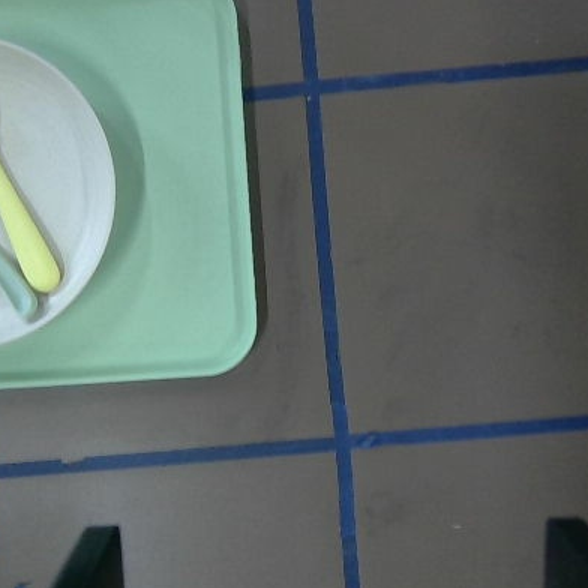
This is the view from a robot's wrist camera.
> Would you say the tray at pixel [146, 41] is to the right of my fingertips? Return a boolean.
False
> Would the gripper's fingertips be past the tray at pixel [146, 41] after a 17 in push forward? Return a boolean.
True
